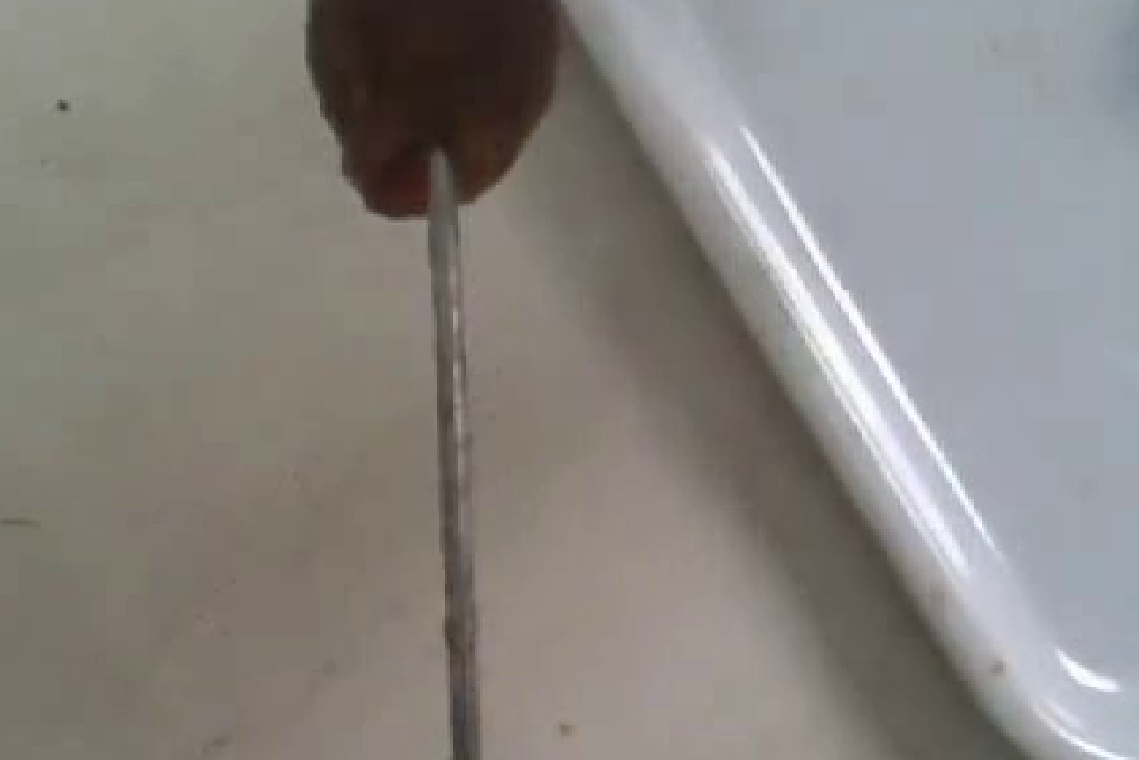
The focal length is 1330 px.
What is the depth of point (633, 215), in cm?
21.2
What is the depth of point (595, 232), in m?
0.212
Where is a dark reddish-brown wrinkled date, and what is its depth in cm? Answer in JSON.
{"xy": [432, 36], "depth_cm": 10.5}
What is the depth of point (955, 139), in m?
0.214
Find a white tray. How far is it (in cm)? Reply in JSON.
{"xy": [999, 188], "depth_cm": 21.4}
